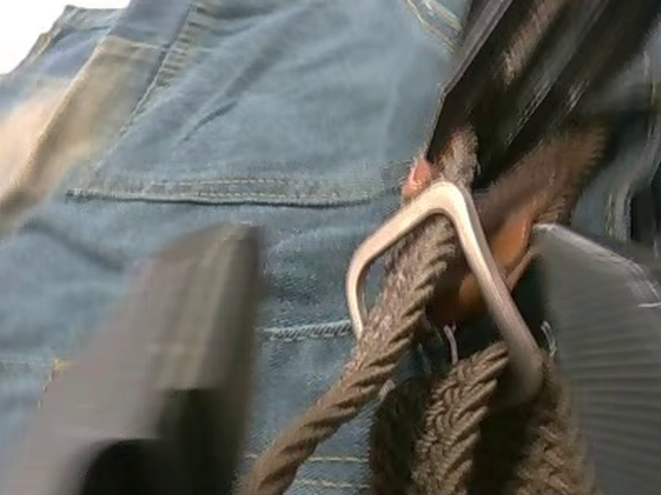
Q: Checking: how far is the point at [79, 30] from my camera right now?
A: ~18.6 inches
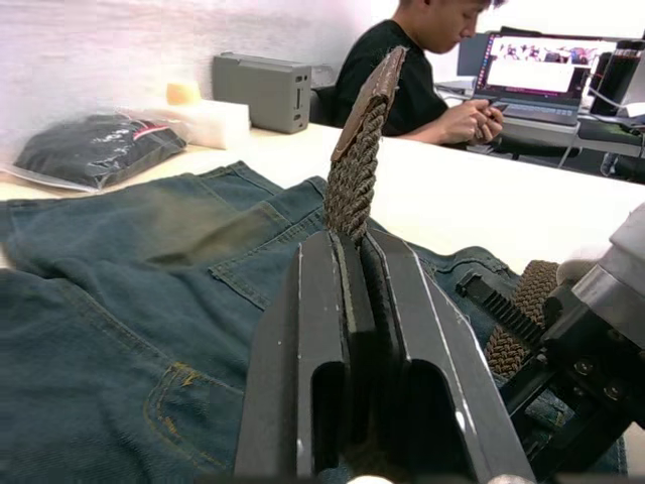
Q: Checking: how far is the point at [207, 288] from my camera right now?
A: ~11.6 inches
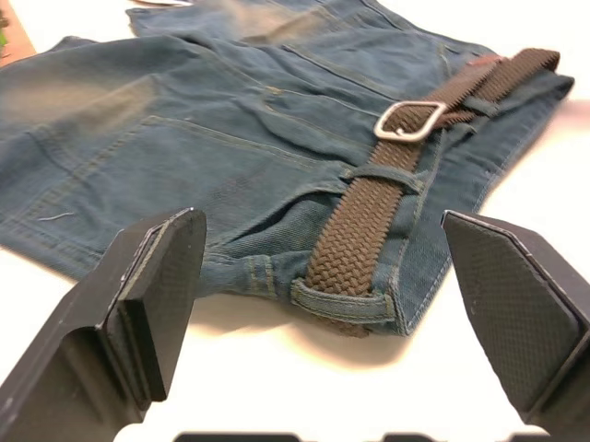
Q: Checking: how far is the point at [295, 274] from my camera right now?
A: ~7.6 inches
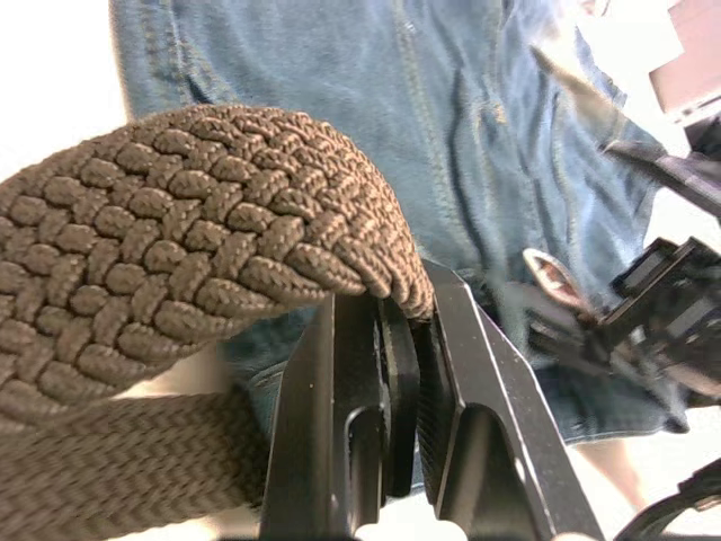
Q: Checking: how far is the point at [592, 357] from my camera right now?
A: ~7.8 inches
